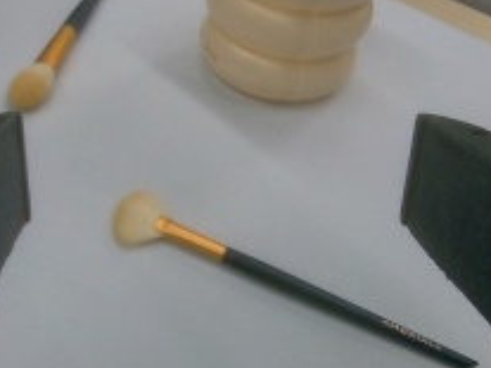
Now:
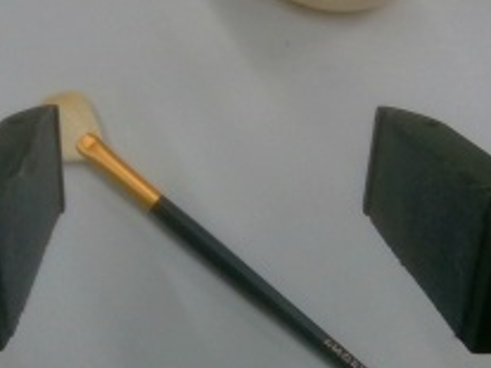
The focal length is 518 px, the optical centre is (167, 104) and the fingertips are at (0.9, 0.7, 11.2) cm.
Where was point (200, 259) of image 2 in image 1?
[270, 288]
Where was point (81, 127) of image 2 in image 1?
[153, 212]
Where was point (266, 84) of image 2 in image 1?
[275, 158]
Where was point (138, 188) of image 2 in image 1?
[208, 246]
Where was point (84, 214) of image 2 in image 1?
[165, 274]
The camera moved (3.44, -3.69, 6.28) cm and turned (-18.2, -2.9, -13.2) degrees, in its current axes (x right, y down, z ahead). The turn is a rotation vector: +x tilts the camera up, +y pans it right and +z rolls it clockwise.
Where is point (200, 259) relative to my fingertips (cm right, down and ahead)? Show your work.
Same point in image 1: (270, 288)
Lens distortion: small
With the camera's turn undone = (270, 288) rotated by (18.2, 2.9, 13.2) degrees = (266, 139)
Parallax in y = 139 − 259 = -120 px
Pixels from centre = 139 − 104 = 35 px
Depth = (focal length × move down − pixels from centre × move ahead) ÷ parallax = (518 × (-3.69) − 35 × 6.28) ÷ (-120) = (-1911.42 − 219.8) ÷ (-120) = -2131.22 ÷ (-120) = 17.8 cm
Right of the camera = (x − centre x) × depth ÷ focal length = (200 − 167) × 17.8 ÷ 518 = 1.1 cm
Down from the camera = (y − centre y) × depth ÷ focal length = (259 − 104) × 17.8 ÷ 518 = 5.3 cm
From the fingertips = (right, down, depth) − fingertips = (1.1, 5.3, 17.8) − (0.9, 0.7, 11.2) = (0.2, 4.6, 6.6) cm
Would the fingertips close on that exact spot? no
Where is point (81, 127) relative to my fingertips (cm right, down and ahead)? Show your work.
Same point in image 1: (153, 212)
Lens distortion: small
With the camera's turn undone = (153, 212) rotated by (18.2, 2.9, 13.2) degrees = (174, 44)
Parallax in x = 174 − 81 = 93 px
Pixels from centre = 174 − 167 = 7 px
Depth = (focal length × move right − pixels from centre × move ahead) ÷ parallax = (518 × 3.44 − 7 × 6.28) ÷ 93 = (1781.92 − 43.96) ÷ 93 = 1737.96 ÷ 93 = 18.7 cm
Right of the camera = (x − centre x) × depth ÷ focal length = (81 − 167) × 18.7 ÷ 518 = -3.1 cm
Down from the camera = (y − centre y) × depth ÷ focal length = (127 − 104) × 18.7 ÷ 518 = 0.8 cm
From the fingertips = (right, down, depth) − fingertips = (-3.1, 0.8, 18.7) − (0.9, 0.7, 11.2) = (-4.0, 0.1, 7.5) cm
Would the fingertips close on that exact spot? no
